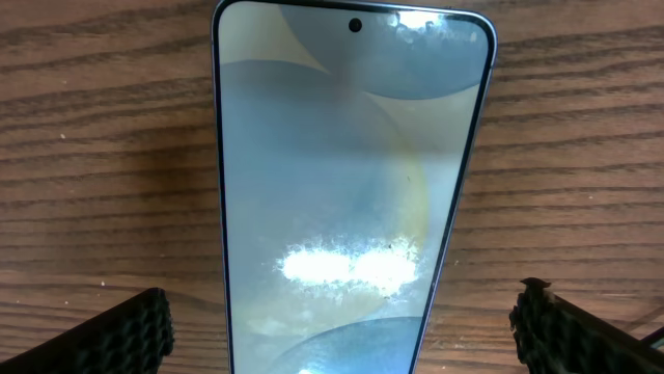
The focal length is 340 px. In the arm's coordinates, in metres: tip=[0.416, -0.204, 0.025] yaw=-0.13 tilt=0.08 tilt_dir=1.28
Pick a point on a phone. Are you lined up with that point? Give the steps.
Phone: pixel (351, 81)
Spot straight below the gripper: (329, 260)
Gap right in the image ≈ 0.006 m
Gap up in the image ≈ 0.059 m
Image right, in the arm's axes = (cos(yaw), sin(yaw)) = (cos(-0.13), sin(-0.13)) = (0.992, -0.130)
Image up, in the arm's axes = (-sin(yaw), cos(yaw)) = (0.130, 0.992)
Move = gap right × image right + gap up × image up = 0.006 × (0.992, -0.130) + 0.059 × (0.130, 0.992) = (0.014, 0.058) m
New position = tip + move = (0.416, -0.204) + (0.014, 0.058) = (0.430, -0.146) m
Length of the move = √(0.014² + 0.058²) = 0.060 m
Lined up (within 0.02 m)? 0.060 ≥ 0.02, so no
